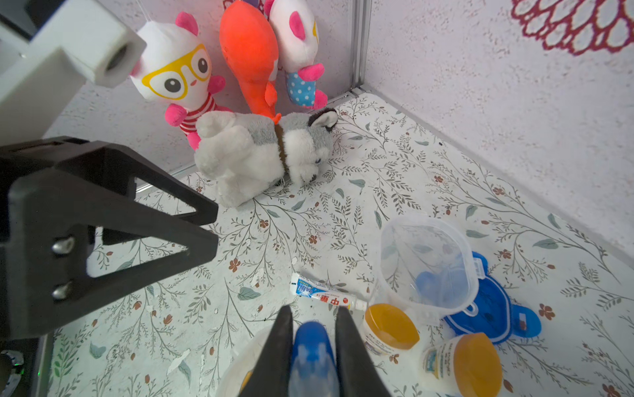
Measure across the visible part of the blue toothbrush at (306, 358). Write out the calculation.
Physical span ≈ 1.3 cm
Edge pixels: (291, 358), (334, 358)
Span in the image = 334 - 291 = 43 px
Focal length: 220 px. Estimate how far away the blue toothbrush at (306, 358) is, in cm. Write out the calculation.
Depth = focal length · physical span / span in the image = 220 · 1.3 / 43 = 6.7 cm
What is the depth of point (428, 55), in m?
0.45
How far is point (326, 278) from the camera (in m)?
0.32
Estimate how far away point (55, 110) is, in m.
0.10
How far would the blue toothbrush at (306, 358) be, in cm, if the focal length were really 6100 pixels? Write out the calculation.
Depth = focal length · physical span / span in the image = 6100 · 1.3 / 43 = 184.4 cm
